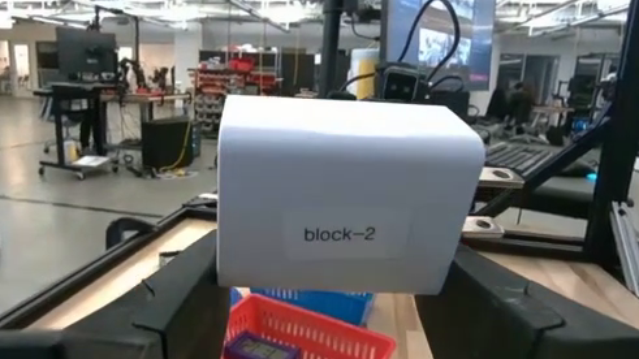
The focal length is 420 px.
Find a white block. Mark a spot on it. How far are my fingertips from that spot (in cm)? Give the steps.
Where the fingertips would meet: pixel (324, 244), depth ≈ 11.0 cm
White block: pixel (346, 193), depth ≈ 7.3 cm
Ahead = object depth − fingertip depth = 7.3 − 11.0 = -3.7 cm
Right of the fingertips ≈ 0.1 cm
Down from the fingertips ≈ -1.5 cm
Straight-line distance = √(ahead² + right² + down²) = √((-3.7)² + 0.1² + (-1.5)²) = 4.0 cm
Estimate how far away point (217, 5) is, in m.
5.17
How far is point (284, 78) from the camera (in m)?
5.46
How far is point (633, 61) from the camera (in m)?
0.62
